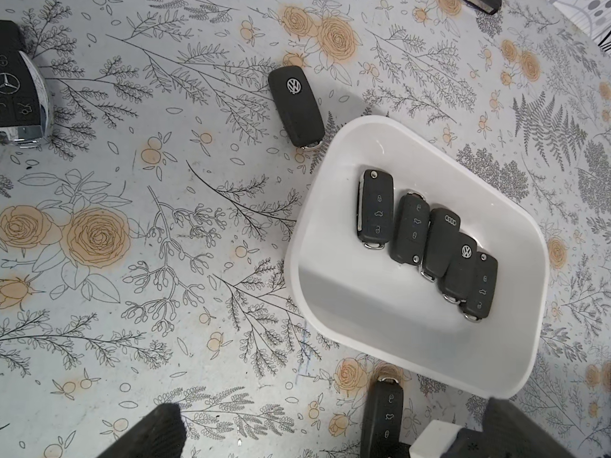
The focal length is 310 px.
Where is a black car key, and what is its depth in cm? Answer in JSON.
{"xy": [411, 226], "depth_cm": 30.1}
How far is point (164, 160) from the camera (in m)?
0.241
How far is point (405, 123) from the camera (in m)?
0.336
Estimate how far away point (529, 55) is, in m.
0.431
